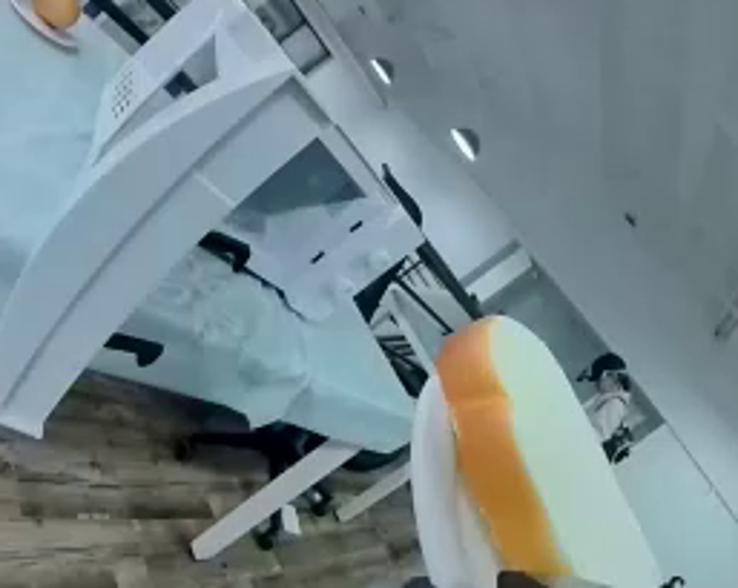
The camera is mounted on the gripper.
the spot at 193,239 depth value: 19.5 cm
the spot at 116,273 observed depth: 19.1 cm
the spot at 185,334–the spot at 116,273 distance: 29.7 cm
